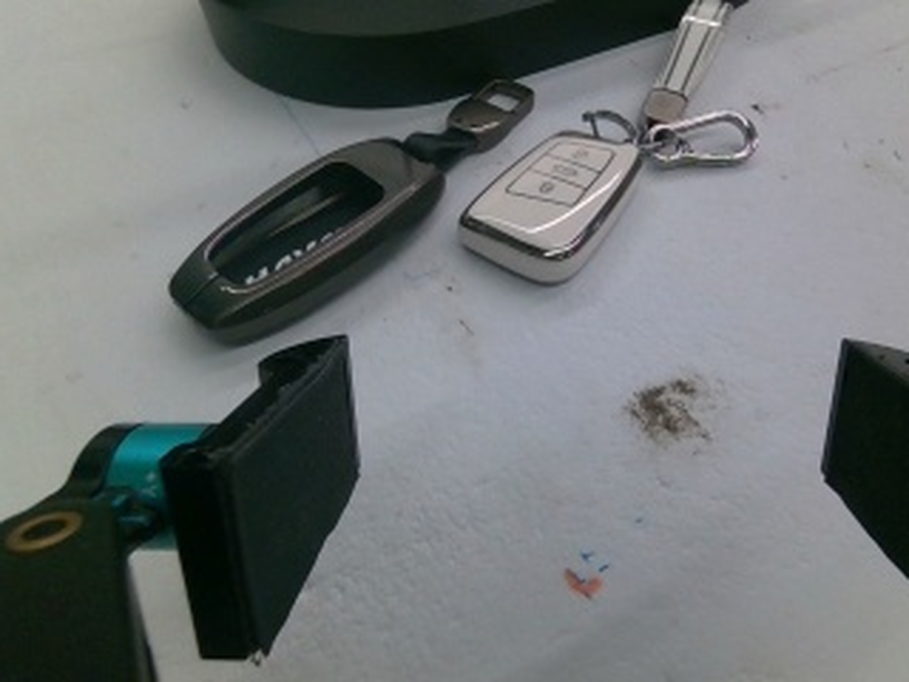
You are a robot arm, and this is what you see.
The silver fob at 538,220 sits 7 in from the camera.
Along its longest axis, the dark key fob at 282,254 measures 3 in.
The picture puts the dark key fob at 282,254 at a depth of 7 in.
